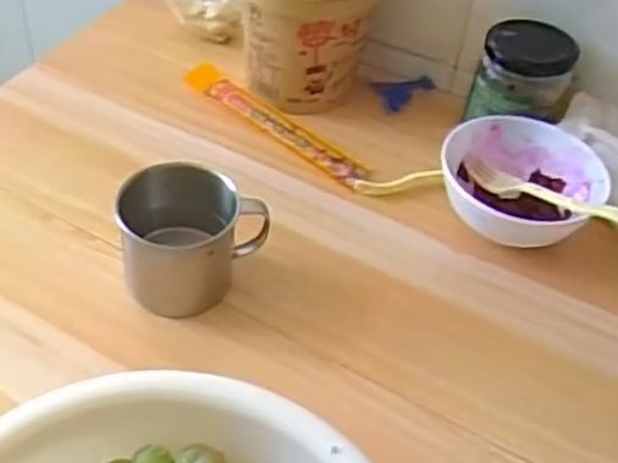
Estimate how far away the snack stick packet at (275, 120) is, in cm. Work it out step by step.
Edge pixels: (190, 69), (355, 179)
Physical size: about 15.8 cm
Apparent size = sqrt((355 - 190)^2 + (179 - 69)^2) = 198 px
Focal length: about 800 px
Depth = focal length * physical size / apparent size = 800 * 15.8 / 198 = 63.8 cm
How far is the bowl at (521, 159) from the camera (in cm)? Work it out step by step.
Edge pixels: (442, 179), (611, 180)
Physical size: about 11.7 cm
Apparent size = sqrt((611 - 442)^2 + (180 - 179)^2) = 169 px
Depth = focal length * physical size / apparent size = 800 * 11.7 / 169 = 55.4 cm
